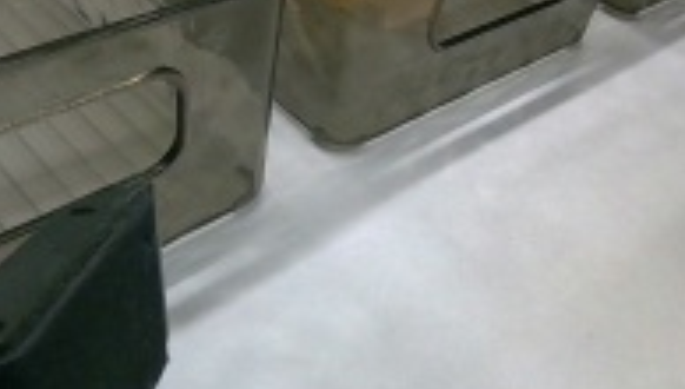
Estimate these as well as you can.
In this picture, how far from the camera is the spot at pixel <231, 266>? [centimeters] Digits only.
21.5
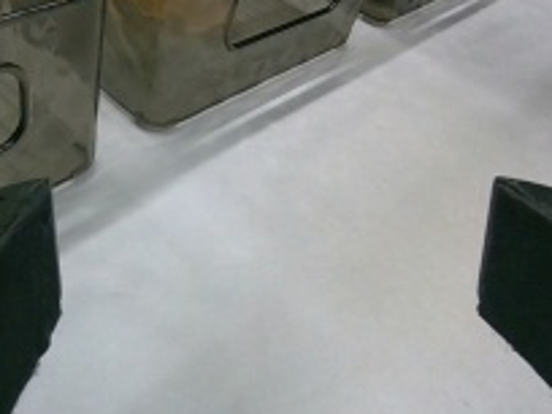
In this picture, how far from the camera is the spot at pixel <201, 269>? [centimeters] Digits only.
20.2
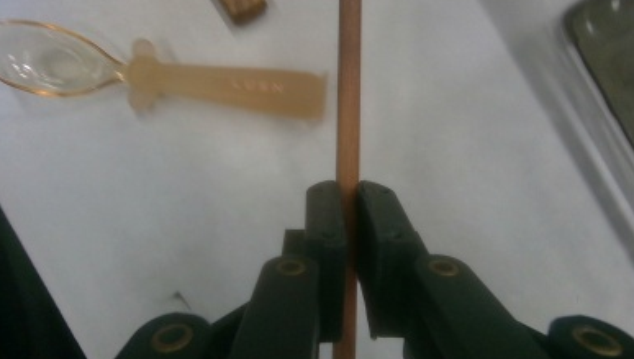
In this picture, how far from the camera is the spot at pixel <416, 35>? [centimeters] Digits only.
15.3
